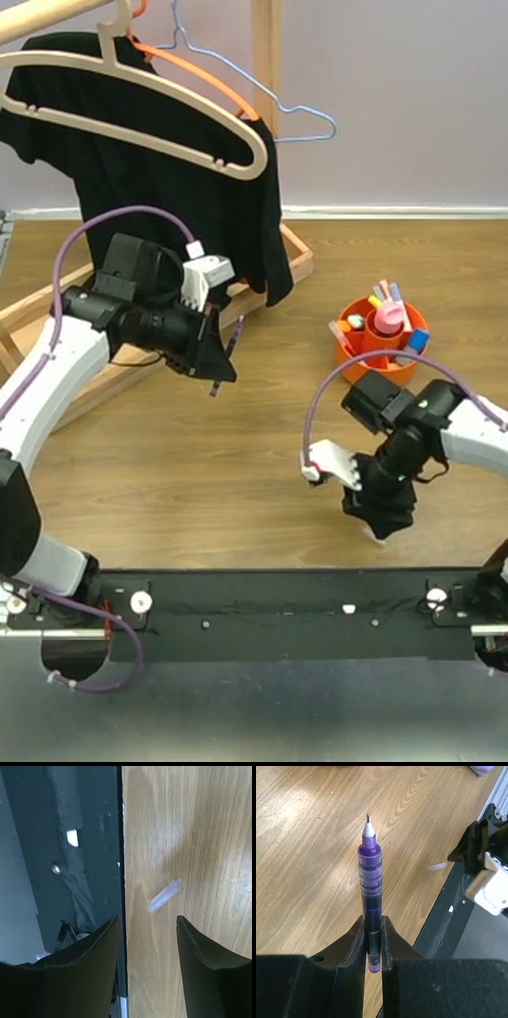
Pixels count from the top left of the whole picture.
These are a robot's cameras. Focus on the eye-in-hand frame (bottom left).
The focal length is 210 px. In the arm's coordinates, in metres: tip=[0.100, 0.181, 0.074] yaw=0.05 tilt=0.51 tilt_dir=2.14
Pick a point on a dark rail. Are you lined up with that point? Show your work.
Dark rail: pixel (92, 844)
Spot straight below the gripper: (164, 891)
Offset right in the image ≈ -0.078 m
Offset up in the image ≈ 0.038 m
Image right, in the arm's axes = (cos(yaw), sin(yaw)) = (cos(0.05), sin(0.05)) = (0.999, 0.050)
Image up, in the arm's axes = (-sin(yaw), cos(yaw)) = (-0.050, 0.999)
Move = offset right × image right + offset up × image up = -0.078 × (0.999, 0.050) + 0.038 × (-0.050, 0.999) = (-0.080, 0.034) m
Goal = tip + move = (0.100, 0.181) + (-0.080, 0.034) = (0.020, 0.215) m
Distance to move = √((-0.080)² + 0.034²) = 0.087 m
Lined up (within 0.02 m)? 0.087 ≥ 0.02, so no
